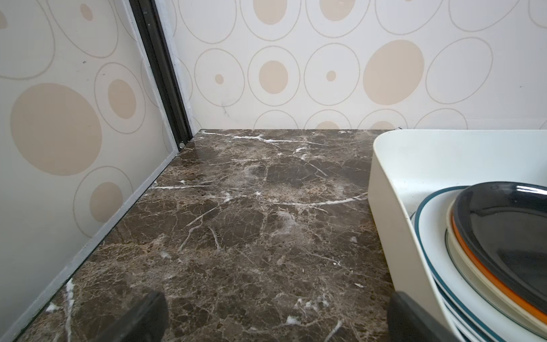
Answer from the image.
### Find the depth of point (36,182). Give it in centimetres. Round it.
26

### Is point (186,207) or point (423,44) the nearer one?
point (186,207)

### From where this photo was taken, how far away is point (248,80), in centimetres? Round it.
45

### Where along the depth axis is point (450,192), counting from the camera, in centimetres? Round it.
24

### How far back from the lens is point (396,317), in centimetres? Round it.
9

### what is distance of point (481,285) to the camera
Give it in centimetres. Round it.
16

